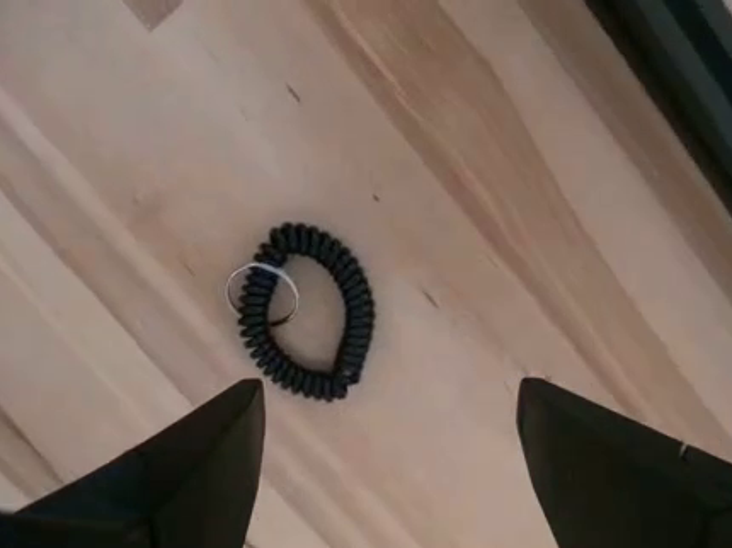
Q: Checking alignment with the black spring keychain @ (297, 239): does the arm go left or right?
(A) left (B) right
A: A
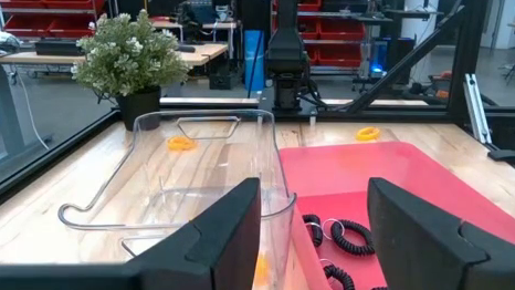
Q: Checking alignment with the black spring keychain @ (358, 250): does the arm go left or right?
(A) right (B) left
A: A
